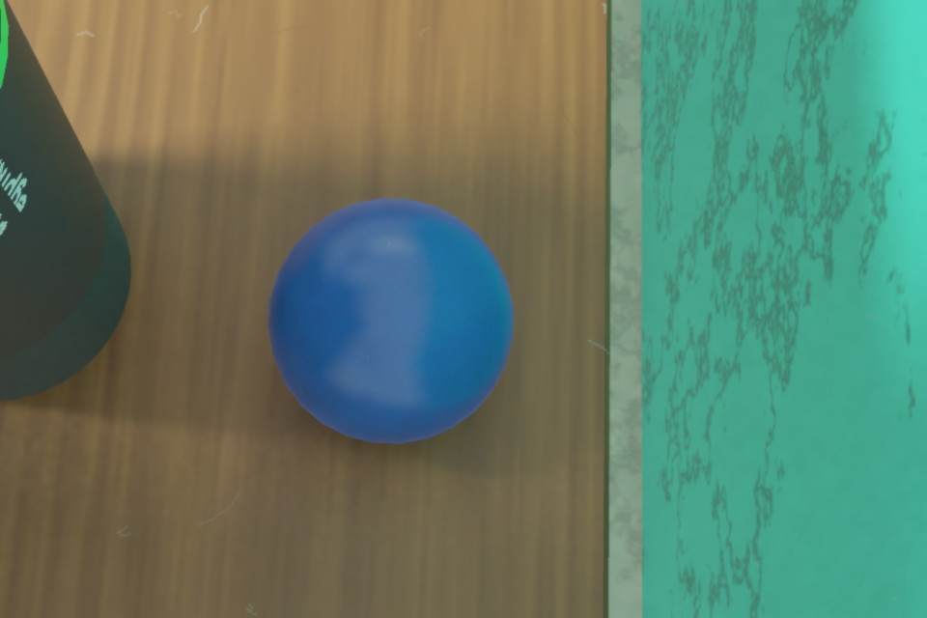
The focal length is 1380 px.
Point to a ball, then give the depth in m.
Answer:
[390,321], 0.343 m

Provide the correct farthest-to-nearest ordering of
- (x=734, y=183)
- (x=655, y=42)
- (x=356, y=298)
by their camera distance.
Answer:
(x=655, y=42) > (x=734, y=183) > (x=356, y=298)

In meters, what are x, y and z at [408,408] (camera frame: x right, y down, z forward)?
(-0.014, 0.026, 0.352)

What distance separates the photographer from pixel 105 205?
0.376m

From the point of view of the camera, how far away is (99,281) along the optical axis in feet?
1.227

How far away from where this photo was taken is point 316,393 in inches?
14.01

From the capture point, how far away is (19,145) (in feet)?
0.944

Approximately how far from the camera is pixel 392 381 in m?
0.347

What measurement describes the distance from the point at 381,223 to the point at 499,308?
3.8 centimetres

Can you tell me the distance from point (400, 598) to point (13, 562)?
108 mm

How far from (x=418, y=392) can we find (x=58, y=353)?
10.4 centimetres

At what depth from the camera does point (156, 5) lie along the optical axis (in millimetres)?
436

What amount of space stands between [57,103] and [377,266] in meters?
0.086

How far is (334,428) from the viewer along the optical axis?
36.9 cm

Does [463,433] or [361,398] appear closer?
[361,398]

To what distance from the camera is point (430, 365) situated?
1.138 ft

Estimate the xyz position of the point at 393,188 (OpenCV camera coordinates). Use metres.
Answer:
(-0.022, -0.037, 0.423)

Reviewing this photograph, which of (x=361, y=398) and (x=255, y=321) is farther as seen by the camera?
(x=255, y=321)
